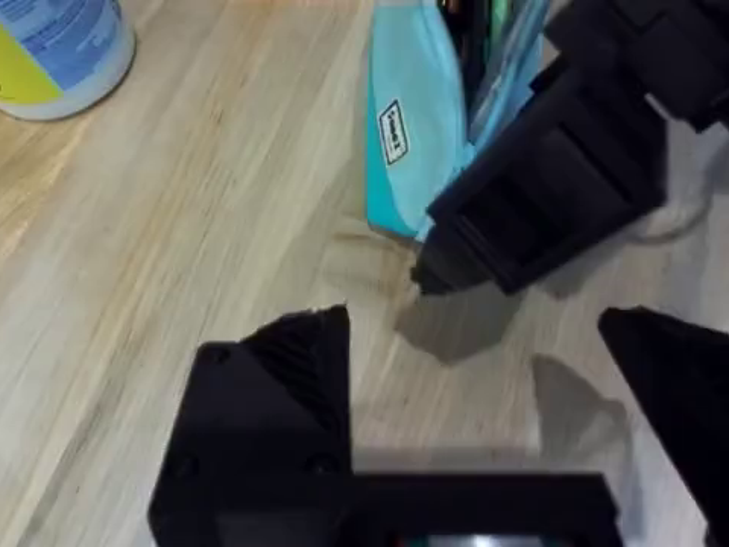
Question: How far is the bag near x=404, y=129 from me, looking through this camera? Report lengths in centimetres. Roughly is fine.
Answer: Around 29 cm.

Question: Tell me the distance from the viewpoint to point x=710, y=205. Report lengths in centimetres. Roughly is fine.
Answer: Around 32 cm.

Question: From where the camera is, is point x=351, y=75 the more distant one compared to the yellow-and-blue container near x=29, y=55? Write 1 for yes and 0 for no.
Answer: 1

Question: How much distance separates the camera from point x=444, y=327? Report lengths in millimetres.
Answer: Around 306 mm.

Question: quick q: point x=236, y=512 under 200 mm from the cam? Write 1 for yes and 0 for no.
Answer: 1

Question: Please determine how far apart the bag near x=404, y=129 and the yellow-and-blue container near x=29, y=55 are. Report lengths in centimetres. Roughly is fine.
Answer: Around 22 cm.

